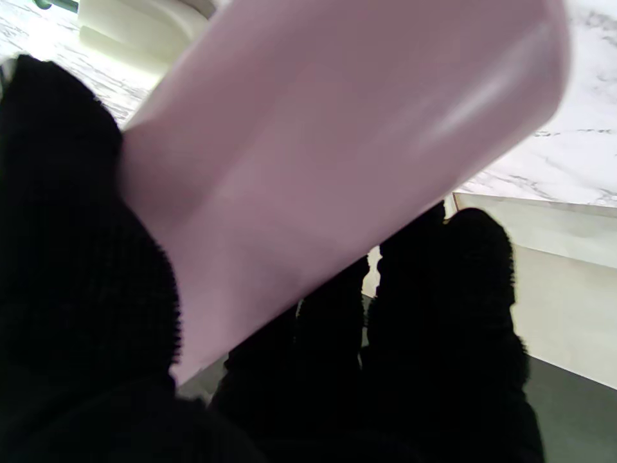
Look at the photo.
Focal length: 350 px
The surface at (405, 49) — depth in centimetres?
Around 7 cm
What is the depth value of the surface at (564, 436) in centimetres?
Around 42 cm
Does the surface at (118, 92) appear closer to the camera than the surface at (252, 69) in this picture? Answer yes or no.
No
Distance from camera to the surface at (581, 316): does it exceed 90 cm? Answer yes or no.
No
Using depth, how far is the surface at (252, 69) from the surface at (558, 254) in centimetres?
Around 52 cm
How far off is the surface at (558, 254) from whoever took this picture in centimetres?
Around 46 cm
